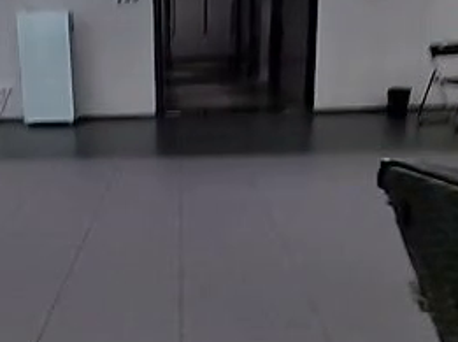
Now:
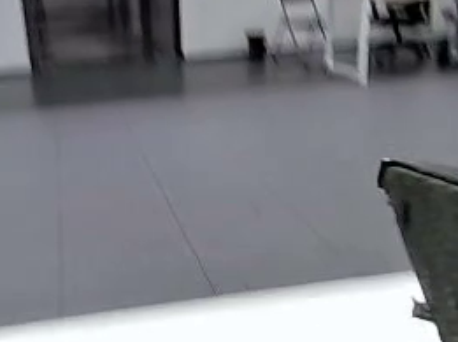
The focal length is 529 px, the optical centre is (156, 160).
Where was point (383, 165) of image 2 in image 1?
on the gripper
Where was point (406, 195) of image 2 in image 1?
on the gripper
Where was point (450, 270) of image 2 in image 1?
on the gripper
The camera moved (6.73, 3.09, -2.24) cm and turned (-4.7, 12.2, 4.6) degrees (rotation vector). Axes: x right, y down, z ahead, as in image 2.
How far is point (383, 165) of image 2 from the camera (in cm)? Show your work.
Same point in image 1: it moves with the camera, so can't triangulate
Depth: about 9.8 cm
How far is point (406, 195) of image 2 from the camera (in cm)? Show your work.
Same point in image 1: it moves with the camera, so can't triangulate
Depth: about 8.9 cm
